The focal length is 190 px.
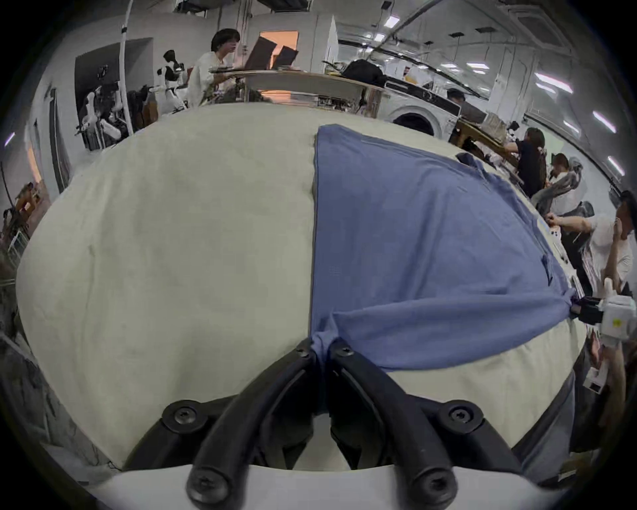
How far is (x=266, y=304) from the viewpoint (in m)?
0.12

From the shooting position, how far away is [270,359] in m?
0.10

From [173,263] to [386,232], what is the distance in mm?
197

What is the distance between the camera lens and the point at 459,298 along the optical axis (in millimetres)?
132

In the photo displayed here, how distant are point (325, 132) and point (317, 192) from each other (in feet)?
0.68

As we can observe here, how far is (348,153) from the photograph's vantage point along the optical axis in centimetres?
28.2

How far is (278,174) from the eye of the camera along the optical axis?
21.7 cm

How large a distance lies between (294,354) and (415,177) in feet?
1.00

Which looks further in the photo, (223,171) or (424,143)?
(424,143)

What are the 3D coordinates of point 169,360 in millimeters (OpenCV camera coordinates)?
(-98, 69, 86)

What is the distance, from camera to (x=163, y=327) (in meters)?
0.10

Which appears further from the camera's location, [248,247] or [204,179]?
[204,179]

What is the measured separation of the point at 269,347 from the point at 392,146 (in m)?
0.42

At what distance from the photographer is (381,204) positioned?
0.676 ft

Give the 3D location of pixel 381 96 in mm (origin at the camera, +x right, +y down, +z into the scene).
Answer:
(398, -1021, 881)

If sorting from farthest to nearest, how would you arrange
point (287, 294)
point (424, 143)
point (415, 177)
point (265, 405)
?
point (424, 143) > point (415, 177) > point (287, 294) > point (265, 405)

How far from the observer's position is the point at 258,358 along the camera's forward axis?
102mm

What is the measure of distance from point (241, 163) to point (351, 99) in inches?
46.36

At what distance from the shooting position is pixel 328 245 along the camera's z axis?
6.26 inches

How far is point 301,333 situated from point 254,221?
0.11 meters

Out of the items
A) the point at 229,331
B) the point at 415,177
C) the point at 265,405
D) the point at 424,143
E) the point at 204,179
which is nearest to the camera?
the point at 265,405

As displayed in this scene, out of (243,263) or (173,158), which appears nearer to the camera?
(243,263)

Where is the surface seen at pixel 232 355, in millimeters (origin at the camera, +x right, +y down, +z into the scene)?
(-54, 62, 100)
